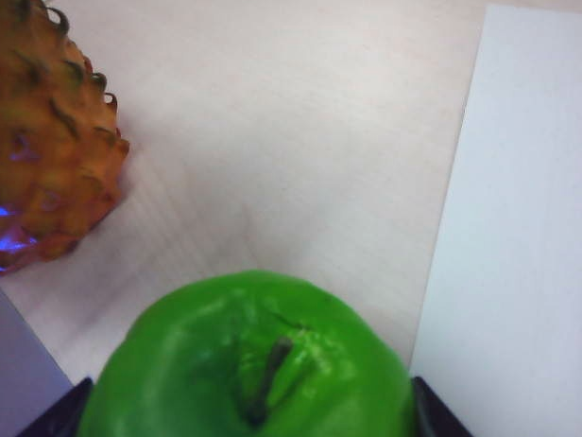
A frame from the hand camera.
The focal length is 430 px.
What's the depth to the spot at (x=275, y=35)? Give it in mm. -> 232 mm
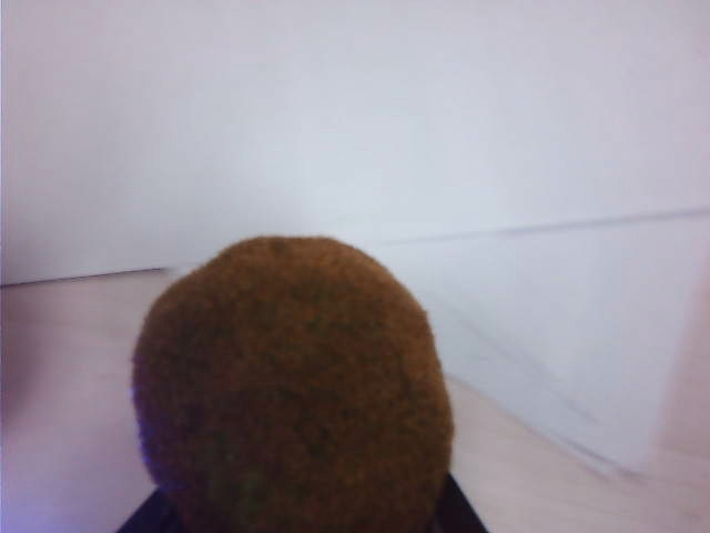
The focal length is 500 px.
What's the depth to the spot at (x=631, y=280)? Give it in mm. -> 170 mm
